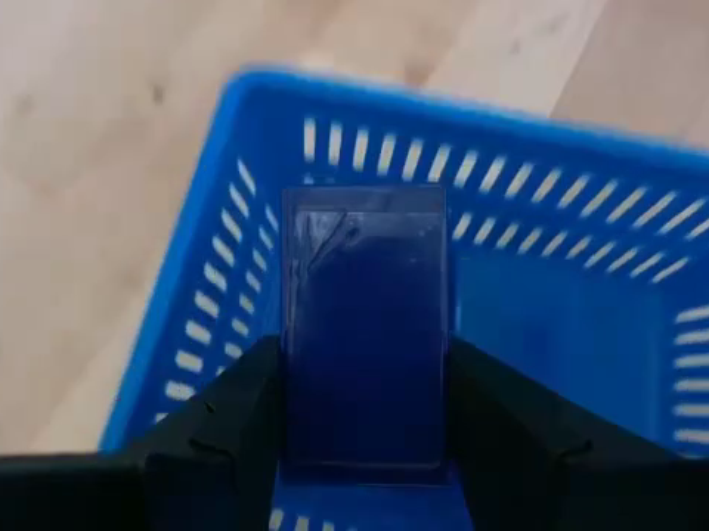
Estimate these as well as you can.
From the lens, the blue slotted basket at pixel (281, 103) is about 123 mm away.
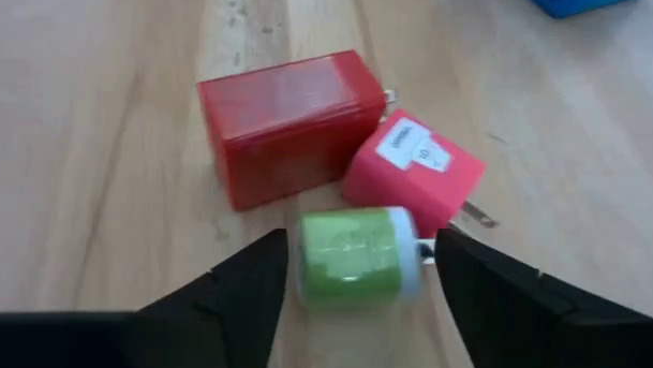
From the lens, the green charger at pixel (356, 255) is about 98 mm away.
